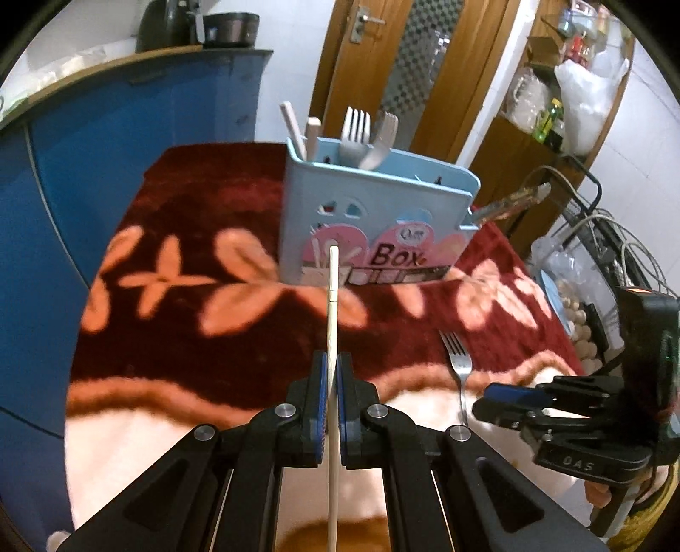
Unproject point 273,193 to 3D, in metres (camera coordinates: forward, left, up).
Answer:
(0.308, 0.077, 0.122)

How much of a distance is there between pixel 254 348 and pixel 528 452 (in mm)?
266

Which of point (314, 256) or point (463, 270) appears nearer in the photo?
point (314, 256)

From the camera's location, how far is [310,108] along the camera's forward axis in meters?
1.167

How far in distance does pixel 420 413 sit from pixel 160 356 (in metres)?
0.198

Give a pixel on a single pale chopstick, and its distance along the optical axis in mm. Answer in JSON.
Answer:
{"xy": [332, 306], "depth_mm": 128}

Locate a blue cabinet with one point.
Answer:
(127,140)

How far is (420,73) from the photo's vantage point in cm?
84.0

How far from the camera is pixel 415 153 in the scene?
1210 millimetres

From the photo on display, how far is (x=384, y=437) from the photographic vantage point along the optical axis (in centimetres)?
7.0

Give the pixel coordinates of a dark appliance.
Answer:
(169,21)

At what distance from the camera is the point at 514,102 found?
0.748 m

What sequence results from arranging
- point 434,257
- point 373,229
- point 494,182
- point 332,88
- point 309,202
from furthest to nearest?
point 494,182 → point 332,88 → point 434,257 → point 373,229 → point 309,202

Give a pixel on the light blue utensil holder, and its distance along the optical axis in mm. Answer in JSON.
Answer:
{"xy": [374, 221], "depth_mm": 189}

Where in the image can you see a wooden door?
(395, 63)

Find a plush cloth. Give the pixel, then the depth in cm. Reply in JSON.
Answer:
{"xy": [191, 331], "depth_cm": 17.5}

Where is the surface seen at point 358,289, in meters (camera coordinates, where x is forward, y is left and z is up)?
(0.241, -0.022, 0.002)

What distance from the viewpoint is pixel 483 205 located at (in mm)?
1008

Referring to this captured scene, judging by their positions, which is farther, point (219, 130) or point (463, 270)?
point (219, 130)

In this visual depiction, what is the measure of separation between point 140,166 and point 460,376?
809mm

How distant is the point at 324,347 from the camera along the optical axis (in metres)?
0.194

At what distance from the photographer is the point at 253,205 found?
286mm

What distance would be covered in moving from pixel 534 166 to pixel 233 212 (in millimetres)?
1030
